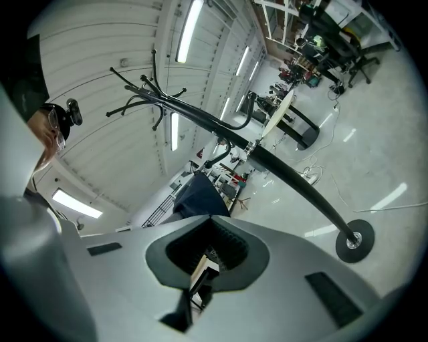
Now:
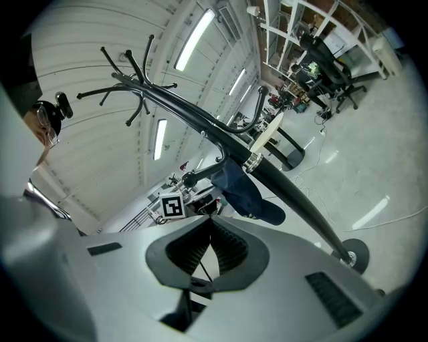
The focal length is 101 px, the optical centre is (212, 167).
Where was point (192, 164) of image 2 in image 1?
[208, 150]
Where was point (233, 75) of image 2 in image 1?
[237, 54]
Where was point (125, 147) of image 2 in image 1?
[144, 143]
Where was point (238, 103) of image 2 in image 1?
[247, 81]
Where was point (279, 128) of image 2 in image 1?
[291, 107]
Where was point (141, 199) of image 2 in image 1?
[164, 188]
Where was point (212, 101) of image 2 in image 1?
[219, 84]
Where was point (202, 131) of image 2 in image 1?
[212, 131]
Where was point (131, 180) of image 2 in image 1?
[153, 172]
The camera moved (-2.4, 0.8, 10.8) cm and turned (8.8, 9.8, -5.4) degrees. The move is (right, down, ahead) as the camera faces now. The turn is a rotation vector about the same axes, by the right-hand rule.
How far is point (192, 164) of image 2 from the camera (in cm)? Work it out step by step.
In image 1: (208, 150)
Lens distortion: small
Without the rotation = (208, 150) rotated by (-8.8, -9.8, 5.4) degrees = (191, 164)
Shift in x = 191 - 192 = -1 px, too small to triangulate
Depth ≈ 584.2 cm
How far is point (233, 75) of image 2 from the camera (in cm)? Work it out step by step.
In image 1: (237, 54)
Lens distortion: too large to triangulate
Depth ≈ 338.2 cm
